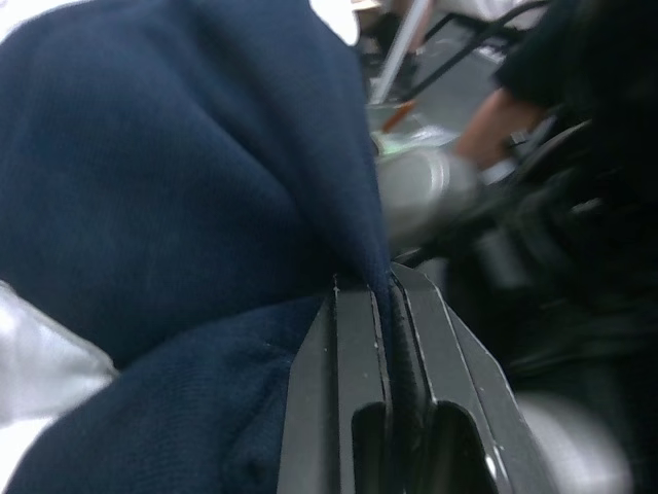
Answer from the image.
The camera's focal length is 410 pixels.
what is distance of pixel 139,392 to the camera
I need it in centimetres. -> 7.4 centimetres
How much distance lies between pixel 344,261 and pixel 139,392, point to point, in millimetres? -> 47 millimetres
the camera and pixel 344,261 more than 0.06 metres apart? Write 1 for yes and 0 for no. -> 1
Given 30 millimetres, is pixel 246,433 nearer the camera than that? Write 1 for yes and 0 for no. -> 0
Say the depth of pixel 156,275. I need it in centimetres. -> 8.9 centimetres
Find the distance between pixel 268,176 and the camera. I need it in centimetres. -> 9.1 centimetres
